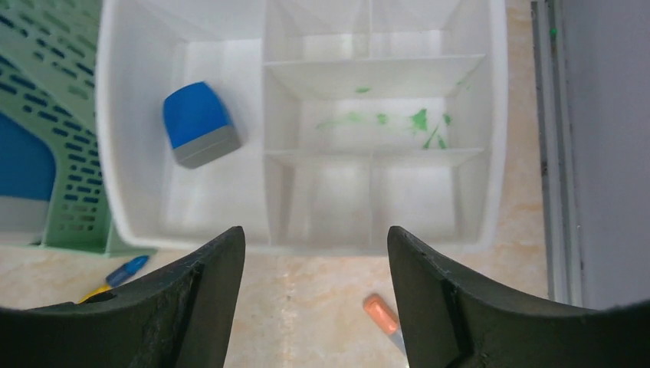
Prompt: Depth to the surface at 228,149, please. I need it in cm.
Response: 23.5 centimetres.

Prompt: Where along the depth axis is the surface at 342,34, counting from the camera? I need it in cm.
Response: 24.3 centimetres.

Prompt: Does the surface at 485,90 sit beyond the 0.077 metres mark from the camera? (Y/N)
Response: Y.

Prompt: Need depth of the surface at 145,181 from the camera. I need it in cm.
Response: 22.2 centimetres.

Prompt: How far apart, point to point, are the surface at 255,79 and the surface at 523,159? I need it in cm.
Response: 35.2 centimetres.

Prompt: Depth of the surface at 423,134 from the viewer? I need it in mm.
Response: 235 millimetres.

